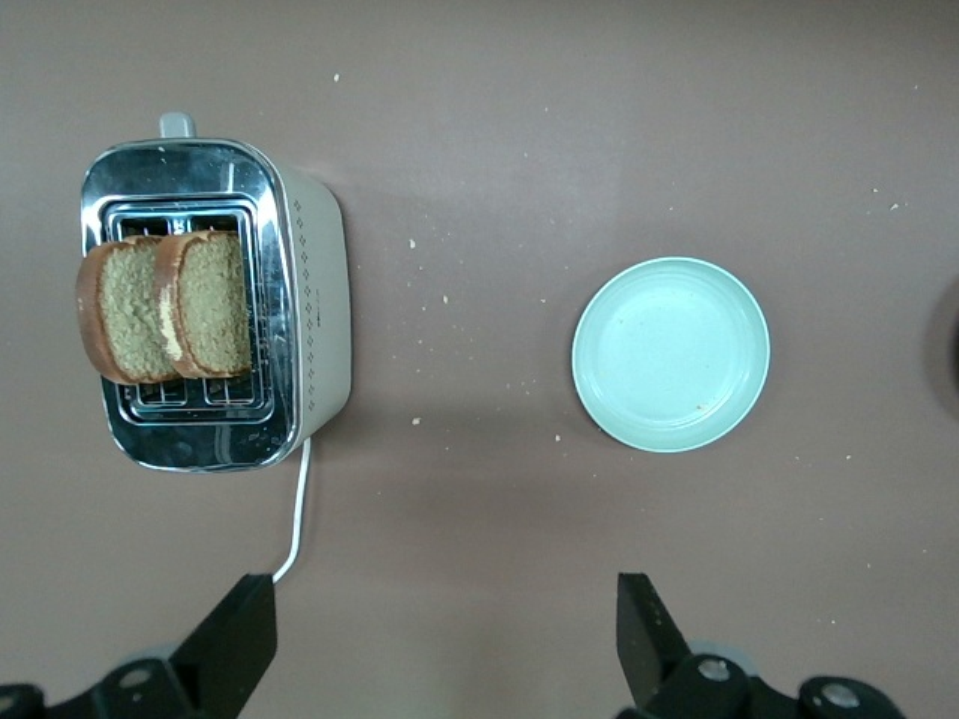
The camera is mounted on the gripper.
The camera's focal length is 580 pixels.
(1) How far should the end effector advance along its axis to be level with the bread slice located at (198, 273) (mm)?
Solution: Approximately 244 mm
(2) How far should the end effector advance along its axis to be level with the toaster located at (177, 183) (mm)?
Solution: Approximately 262 mm
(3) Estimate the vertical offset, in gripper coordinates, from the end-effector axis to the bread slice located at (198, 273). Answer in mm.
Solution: 105 mm up
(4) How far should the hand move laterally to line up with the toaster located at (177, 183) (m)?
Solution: 0.209 m to the left
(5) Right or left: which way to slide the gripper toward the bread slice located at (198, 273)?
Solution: Left
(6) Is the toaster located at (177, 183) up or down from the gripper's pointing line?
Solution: Up
